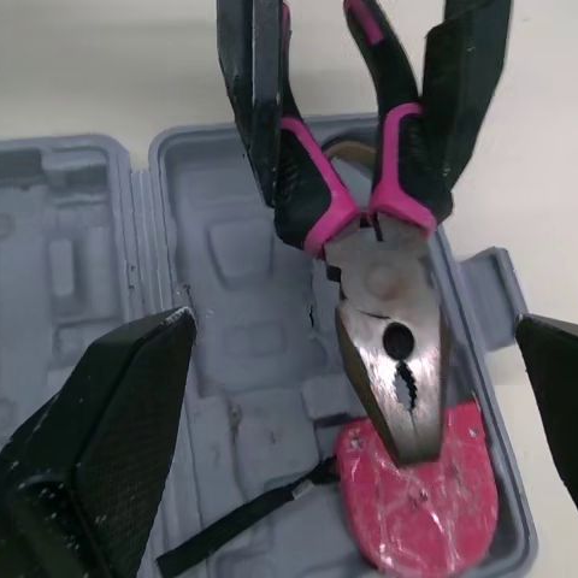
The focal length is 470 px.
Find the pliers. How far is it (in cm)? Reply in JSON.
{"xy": [389, 319], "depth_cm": 11.3}
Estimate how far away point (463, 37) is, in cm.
11.9
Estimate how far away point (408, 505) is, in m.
0.165
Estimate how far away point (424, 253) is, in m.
0.120
